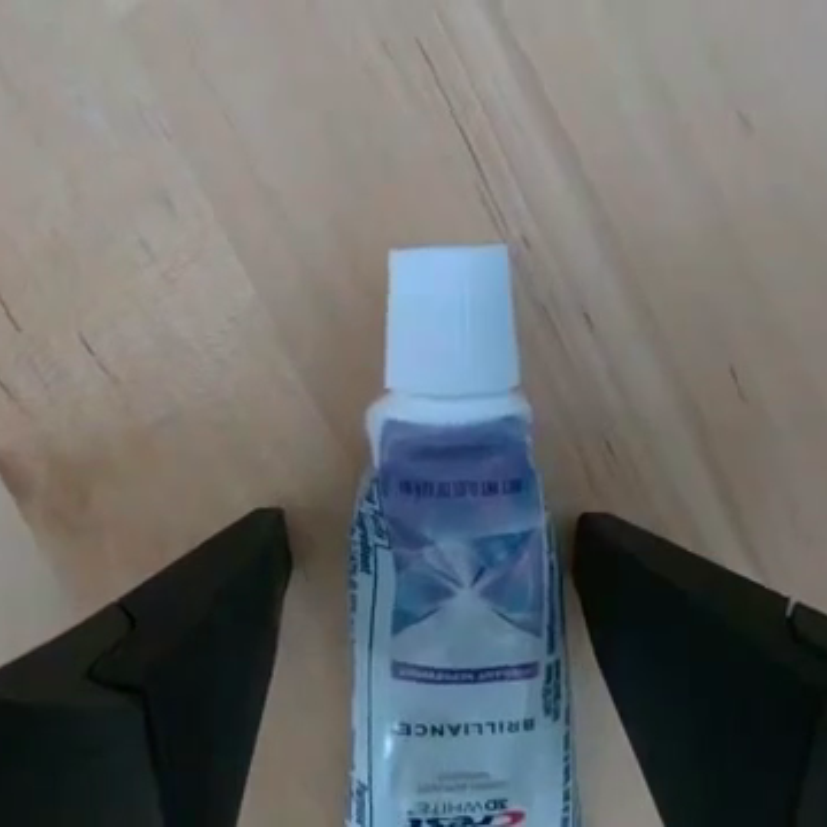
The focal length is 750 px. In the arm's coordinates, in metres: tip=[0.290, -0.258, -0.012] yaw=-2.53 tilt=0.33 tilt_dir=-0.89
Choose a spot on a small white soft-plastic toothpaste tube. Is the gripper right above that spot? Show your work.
Small white soft-plastic toothpaste tube: at (460, 699)
Where the gripper would land: (435, 550)
Offset right in the image ≈ 0.001 m
Offset up in the image ≈ -0.012 m
Image right, in the arm's axes = (cos(yaw), sin(yaw)) = (cos(-2.53), sin(-2.53)) = (-0.819, -0.574)
Image up, in the arm's axes = (-sin(yaw), cos(yaw)) = (0.574, -0.819)
Move = offset right × image right + offset up × image up = 0.001 × (-0.819, -0.574) + (-0.012) × (0.574, -0.819) = (-0.008, 0.009) m
Goal = tip + move = (0.290, -0.258) + (-0.008, 0.009) = (0.282, -0.249) m
Length of the move = √((-0.008)² + 0.009²) = 0.012 m
Lined up (within 0.02 m)? 0.012 < 0.02, so yes
